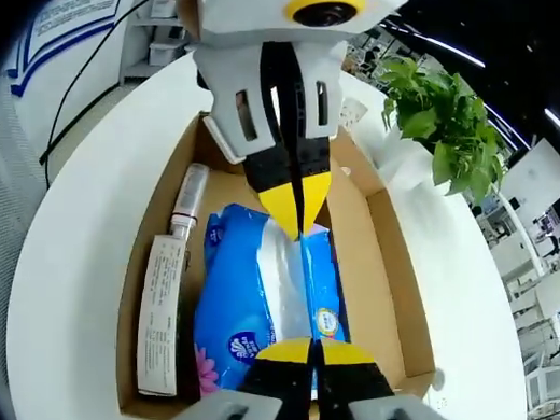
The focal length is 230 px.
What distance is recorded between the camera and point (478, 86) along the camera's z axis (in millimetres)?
3419

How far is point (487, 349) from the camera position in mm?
274

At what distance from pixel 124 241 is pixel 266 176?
7.57 inches

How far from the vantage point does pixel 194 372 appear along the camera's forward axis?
5.79 inches

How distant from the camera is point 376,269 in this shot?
0.877 feet

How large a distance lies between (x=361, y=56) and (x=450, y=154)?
588.5 centimetres

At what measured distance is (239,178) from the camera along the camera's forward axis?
0.32 m

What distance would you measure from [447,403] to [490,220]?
4250 mm

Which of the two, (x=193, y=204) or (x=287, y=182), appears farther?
(x=193, y=204)

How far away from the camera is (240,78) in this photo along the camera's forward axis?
0.305ft

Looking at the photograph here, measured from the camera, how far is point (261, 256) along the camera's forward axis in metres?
0.13

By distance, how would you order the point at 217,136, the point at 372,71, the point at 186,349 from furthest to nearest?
1. the point at 372,71
2. the point at 186,349
3. the point at 217,136

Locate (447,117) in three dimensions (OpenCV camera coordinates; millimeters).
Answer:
(311, -190, 324)

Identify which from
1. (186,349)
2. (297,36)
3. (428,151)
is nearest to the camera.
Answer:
(297,36)

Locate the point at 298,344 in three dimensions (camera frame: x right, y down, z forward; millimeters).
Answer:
(7, 62, 92)

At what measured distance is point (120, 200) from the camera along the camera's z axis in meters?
0.23

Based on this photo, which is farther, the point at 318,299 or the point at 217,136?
the point at 318,299

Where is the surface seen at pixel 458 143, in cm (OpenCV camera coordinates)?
(34.1, -14.3, 33.2)

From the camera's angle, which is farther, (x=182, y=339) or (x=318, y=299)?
(x=182, y=339)

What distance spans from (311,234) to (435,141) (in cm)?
36.9

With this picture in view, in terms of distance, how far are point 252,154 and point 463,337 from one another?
48.2 centimetres

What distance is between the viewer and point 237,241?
0.438 feet

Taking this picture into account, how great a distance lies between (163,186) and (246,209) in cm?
8.4
